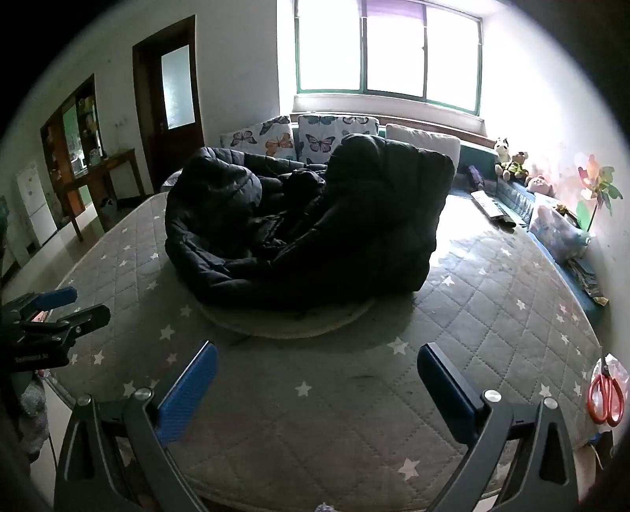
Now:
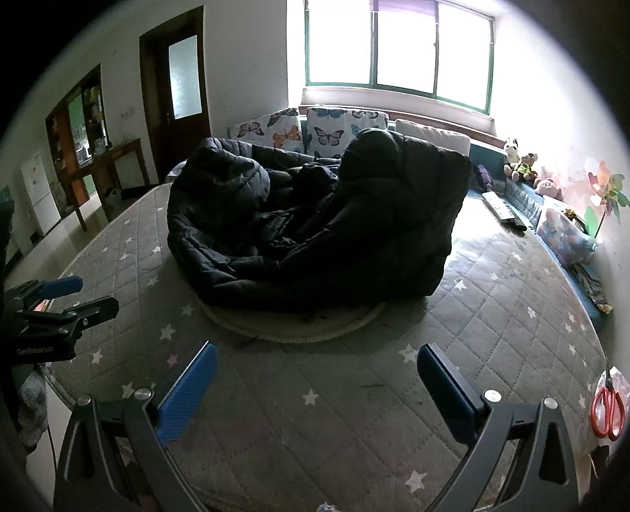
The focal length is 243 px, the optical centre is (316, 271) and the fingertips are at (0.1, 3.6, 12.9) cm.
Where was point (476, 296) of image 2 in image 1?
[464, 290]
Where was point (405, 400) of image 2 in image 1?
[396, 391]
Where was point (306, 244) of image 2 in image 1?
[295, 244]
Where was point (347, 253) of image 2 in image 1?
[334, 252]
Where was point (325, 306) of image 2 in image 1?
[316, 303]
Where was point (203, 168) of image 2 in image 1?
[198, 176]
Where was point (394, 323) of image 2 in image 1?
[383, 318]
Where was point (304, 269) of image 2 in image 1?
[294, 268]
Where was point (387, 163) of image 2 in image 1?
[370, 165]
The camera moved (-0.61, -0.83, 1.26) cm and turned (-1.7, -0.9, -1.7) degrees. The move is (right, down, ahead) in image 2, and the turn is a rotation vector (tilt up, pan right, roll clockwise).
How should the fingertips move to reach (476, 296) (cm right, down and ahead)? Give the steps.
Match in image 1: (464, 290)
Lens distortion: too large to triangulate
Depth by eye ≈ 26.2 cm
Right of the camera ≈ 20.5 cm
Down from the camera ≈ 3.3 cm
From the fingertips = (right, down, depth) − fingertips = (20.5, 3.3, 26.2) − (0.1, 3.6, 12.9) = (20.4, -0.3, 13.3) cm
If I closed now, would that point be between the fingertips? no
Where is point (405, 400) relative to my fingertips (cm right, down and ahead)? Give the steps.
Match in image 1: (396, 391)
Lens distortion: too large to triangulate
Depth by eye ≈ 17.2 cm
Right of the camera ≈ 7.4 cm
Down from the camera ≈ 10.8 cm
From the fingertips = (right, down, depth) − fingertips = (7.4, 10.8, 17.2) − (0.1, 3.6, 12.9) = (7.3, 7.2, 4.3) cm
If I closed now, would that point be between the fingertips? no
